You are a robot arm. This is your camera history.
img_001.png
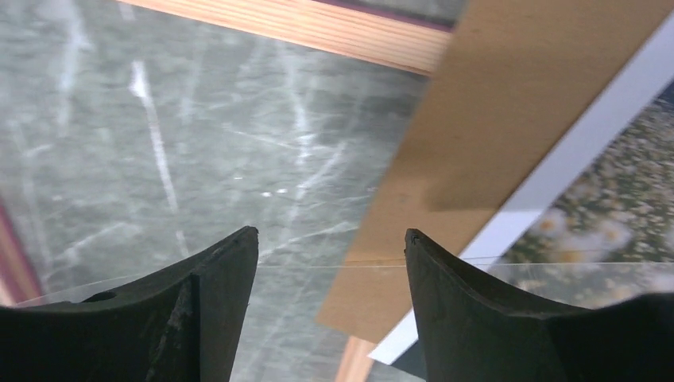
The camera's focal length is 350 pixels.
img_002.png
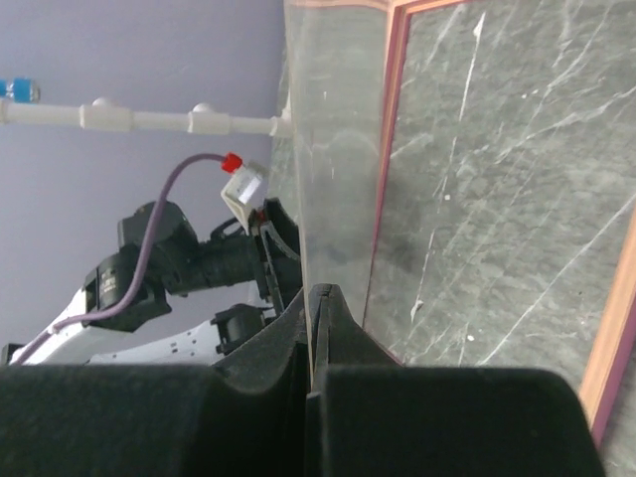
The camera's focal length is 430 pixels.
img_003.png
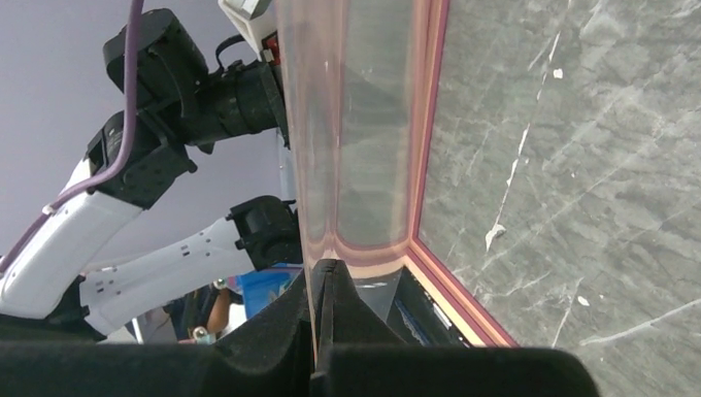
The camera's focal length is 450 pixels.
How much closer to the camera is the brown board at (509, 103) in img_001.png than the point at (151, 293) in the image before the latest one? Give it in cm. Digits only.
34.0
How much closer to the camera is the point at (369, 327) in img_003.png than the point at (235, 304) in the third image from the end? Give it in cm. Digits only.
3.1
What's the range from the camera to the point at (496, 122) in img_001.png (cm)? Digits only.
13.8
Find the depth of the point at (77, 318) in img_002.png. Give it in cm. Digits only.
49.4
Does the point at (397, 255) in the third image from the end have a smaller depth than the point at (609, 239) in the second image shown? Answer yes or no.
yes
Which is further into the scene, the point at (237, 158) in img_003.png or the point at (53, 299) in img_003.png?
point at (237, 158) in img_003.png
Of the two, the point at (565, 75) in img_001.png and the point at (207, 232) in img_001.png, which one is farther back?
point at (207, 232) in img_001.png
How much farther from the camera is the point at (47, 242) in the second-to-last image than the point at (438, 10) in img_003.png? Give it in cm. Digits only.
46.1
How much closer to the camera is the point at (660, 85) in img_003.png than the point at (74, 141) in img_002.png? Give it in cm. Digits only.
54.7
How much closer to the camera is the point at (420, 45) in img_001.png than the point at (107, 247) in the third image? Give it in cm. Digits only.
65.2
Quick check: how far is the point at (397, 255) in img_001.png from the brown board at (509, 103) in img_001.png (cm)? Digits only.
9.1
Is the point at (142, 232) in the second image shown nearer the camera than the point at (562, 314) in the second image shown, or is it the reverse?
point at (562, 314) in the second image shown
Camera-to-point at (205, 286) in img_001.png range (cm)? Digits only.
9.2
